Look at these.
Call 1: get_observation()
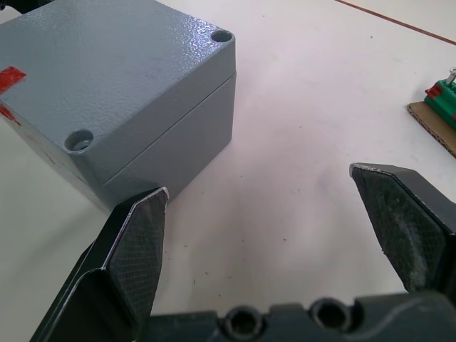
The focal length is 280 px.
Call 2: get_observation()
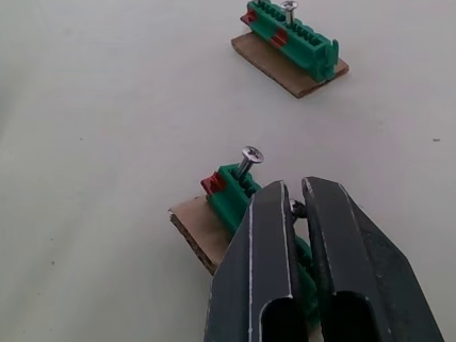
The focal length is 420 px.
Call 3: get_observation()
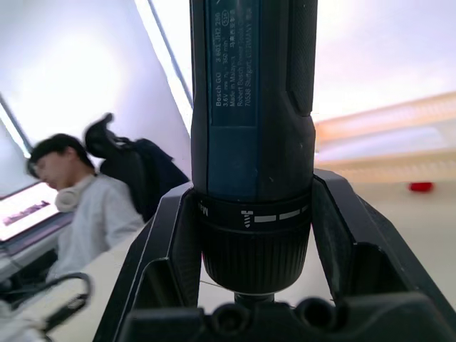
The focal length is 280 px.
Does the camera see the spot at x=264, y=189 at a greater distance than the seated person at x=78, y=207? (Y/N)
N

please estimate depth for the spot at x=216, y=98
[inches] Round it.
3

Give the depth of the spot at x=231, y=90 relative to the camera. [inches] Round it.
3

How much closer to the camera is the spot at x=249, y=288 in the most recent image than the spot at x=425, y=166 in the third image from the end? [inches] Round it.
2

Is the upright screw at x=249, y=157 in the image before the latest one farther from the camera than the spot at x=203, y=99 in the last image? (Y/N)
Y

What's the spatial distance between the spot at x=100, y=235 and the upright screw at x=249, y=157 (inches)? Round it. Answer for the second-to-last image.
2

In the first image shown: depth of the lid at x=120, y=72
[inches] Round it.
3

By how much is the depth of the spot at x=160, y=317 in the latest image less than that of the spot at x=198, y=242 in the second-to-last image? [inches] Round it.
2

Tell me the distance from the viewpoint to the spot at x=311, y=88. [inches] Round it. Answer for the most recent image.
3

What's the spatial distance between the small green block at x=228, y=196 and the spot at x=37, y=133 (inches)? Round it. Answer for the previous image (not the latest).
3

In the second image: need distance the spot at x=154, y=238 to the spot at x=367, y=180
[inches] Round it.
3

